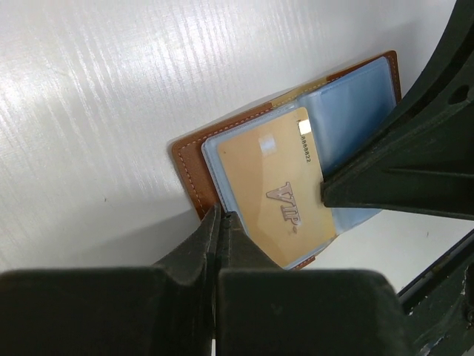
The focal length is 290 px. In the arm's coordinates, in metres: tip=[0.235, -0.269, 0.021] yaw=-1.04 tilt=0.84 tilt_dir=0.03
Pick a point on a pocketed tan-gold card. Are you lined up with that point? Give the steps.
Pocketed tan-gold card: pixel (270, 162)
Going straight down, the gripper lands at: (219, 214)
Gap right in the picture ≈ 0.026 m
Gap up in the picture ≈ 0.027 m
Picture right, in the arm's axes = (cos(yaw), sin(yaw)) = (cos(-1.04), sin(-1.04)) = (0.506, -0.862)
Picture up, in the arm's axes = (-sin(yaw), cos(yaw)) = (0.862, 0.506)
Move = gap right × picture right + gap up × picture up = 0.026 × (0.506, -0.862) + 0.027 × (0.862, 0.506) = (0.036, -0.009) m
New position = tip + move = (0.235, -0.269) + (0.036, -0.009) = (0.271, -0.278) m
Length of the move = √(0.036² + (-0.009)²) = 0.037 m
Lined up (within 0.02 m)? 0.037 ≥ 0.02, so no
